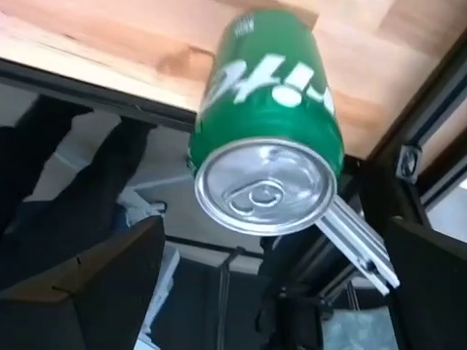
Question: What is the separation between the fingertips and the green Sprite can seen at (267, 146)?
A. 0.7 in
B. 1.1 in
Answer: B.

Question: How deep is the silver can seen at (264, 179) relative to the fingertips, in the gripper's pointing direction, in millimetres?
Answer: 17 mm

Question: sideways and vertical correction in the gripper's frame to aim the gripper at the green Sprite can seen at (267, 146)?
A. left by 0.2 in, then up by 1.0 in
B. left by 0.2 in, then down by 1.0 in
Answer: A.

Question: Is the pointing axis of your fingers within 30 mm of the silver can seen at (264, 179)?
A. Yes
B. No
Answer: A.

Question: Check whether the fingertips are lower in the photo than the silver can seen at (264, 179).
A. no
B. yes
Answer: B.

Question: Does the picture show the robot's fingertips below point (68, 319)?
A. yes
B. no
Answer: B.

